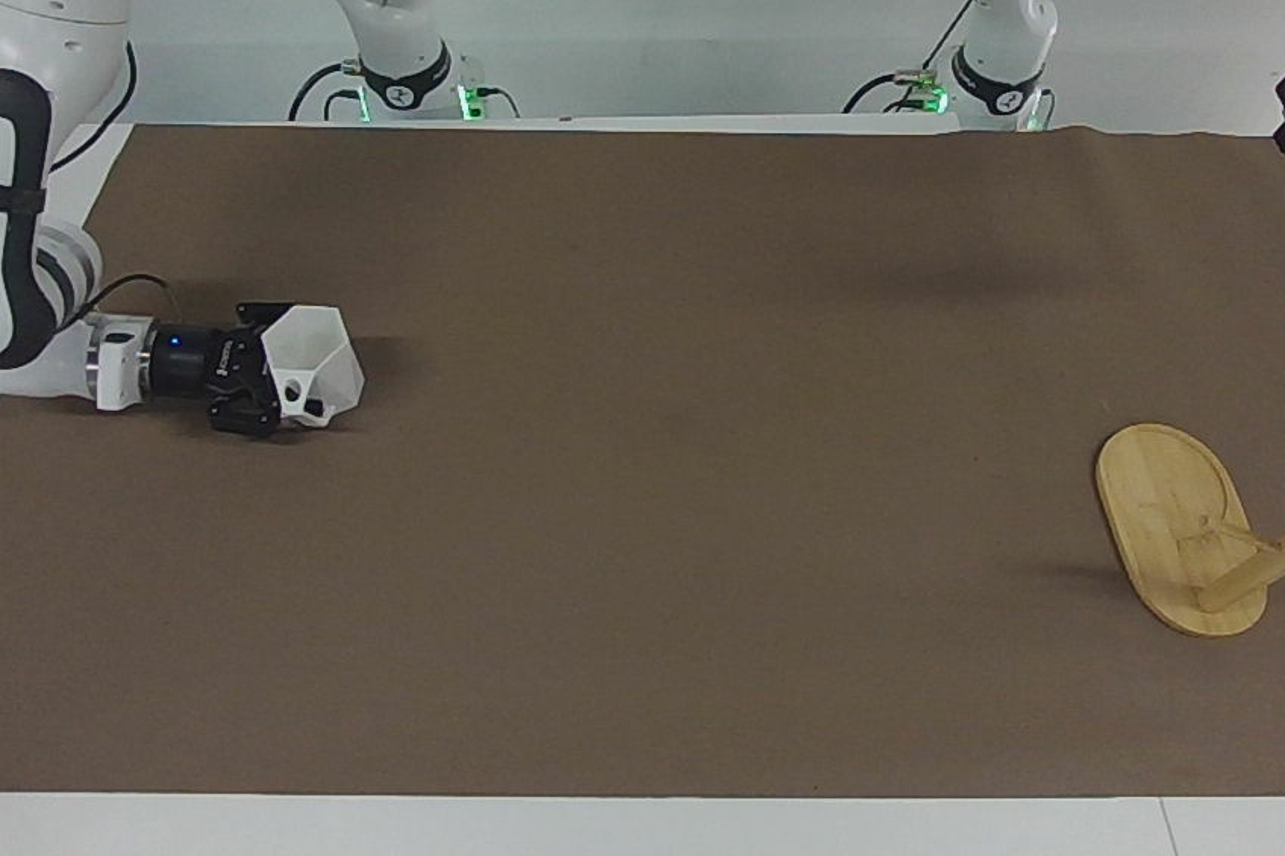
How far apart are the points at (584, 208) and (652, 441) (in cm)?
34.0
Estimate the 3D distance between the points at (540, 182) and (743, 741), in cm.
70.3
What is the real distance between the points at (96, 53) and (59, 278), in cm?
20.4
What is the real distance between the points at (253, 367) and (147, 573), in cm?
21.3
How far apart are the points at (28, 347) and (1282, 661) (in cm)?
115.1
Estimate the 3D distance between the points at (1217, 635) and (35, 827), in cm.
103.3
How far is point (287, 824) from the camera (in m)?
0.766
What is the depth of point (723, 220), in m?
1.161
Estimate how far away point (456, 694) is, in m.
0.827
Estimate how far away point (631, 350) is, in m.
1.043
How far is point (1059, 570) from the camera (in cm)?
90.3
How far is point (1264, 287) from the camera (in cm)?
111.3
